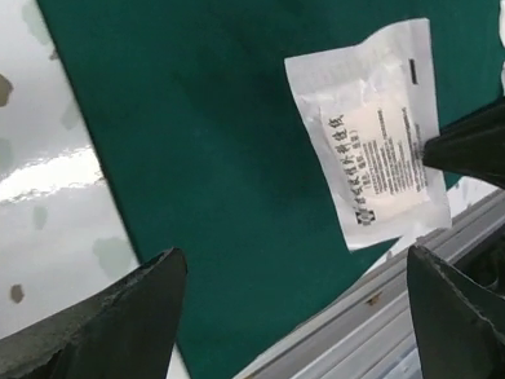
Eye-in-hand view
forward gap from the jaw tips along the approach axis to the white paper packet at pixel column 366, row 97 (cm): 8.3
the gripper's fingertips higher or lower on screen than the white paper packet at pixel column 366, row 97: lower
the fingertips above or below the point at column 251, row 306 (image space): above
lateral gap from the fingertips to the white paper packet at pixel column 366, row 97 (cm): right: 2.6
